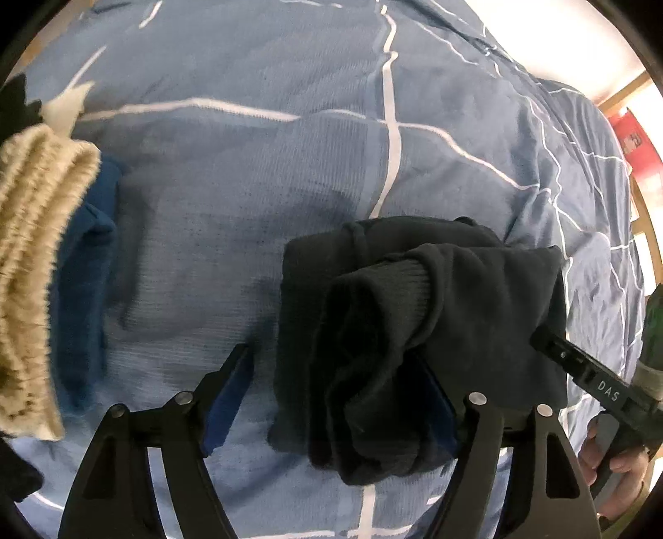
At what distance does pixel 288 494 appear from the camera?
0.332ft

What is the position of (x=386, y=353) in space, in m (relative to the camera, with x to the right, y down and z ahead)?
(0.019, 0.023, 0.077)

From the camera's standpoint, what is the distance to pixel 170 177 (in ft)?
0.38

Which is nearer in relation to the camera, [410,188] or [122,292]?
[122,292]

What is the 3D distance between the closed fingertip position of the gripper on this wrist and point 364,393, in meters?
0.05

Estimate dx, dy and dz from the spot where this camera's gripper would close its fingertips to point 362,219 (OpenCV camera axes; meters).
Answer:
(0.020, -0.070, 0.009)

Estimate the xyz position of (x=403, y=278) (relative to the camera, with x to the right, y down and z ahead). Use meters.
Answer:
(0.025, -0.001, 0.082)

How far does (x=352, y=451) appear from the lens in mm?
83

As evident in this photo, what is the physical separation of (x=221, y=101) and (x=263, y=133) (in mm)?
45

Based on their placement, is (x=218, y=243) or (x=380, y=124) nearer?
(x=218, y=243)

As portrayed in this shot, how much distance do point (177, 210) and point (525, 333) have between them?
7.73 inches

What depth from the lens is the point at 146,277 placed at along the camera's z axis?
10.7cm

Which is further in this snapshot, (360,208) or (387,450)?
(360,208)

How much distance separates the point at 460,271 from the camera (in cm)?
9.8

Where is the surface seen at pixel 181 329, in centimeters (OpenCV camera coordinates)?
(-7.1, 2.3, 10.8)

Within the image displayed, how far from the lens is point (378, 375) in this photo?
0.257 feet

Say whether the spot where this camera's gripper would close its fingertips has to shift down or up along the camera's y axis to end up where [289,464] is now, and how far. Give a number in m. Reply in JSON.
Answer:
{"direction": "down", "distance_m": 0.059}

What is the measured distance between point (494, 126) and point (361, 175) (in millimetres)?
212

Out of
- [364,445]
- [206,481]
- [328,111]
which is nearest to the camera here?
[206,481]

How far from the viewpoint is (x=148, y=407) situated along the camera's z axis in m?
0.09

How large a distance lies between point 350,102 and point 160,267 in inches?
6.48

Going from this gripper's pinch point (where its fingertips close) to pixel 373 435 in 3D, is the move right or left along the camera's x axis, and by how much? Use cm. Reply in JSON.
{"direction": "right", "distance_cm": 1.7}

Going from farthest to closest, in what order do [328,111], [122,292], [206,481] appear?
[328,111], [122,292], [206,481]

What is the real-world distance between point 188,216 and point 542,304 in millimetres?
197

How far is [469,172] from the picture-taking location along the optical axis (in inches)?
6.99

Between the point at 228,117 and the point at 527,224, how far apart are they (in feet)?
0.90

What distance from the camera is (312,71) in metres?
0.15
